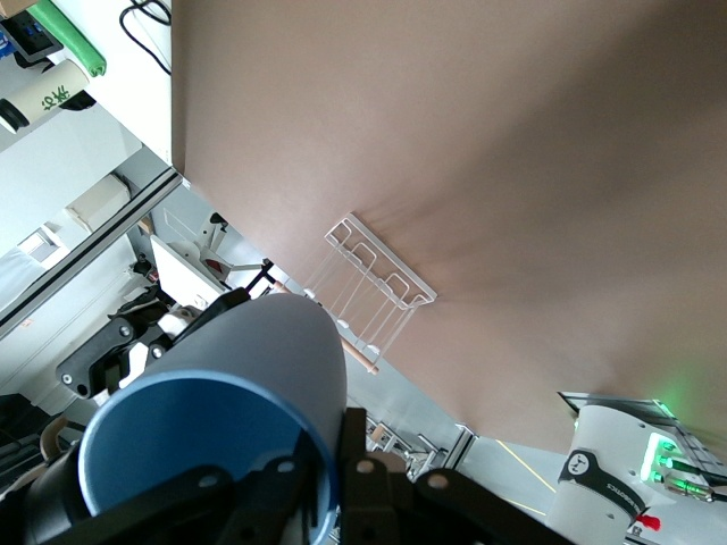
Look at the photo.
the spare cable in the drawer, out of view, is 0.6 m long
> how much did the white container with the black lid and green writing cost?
can't tell from the photo
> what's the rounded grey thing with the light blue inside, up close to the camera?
it's a cup.
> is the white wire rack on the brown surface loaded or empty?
the white wire rack looks empty.
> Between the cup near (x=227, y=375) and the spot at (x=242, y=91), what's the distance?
69.9cm
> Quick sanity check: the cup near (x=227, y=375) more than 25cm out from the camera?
no
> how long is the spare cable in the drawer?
0.6 m
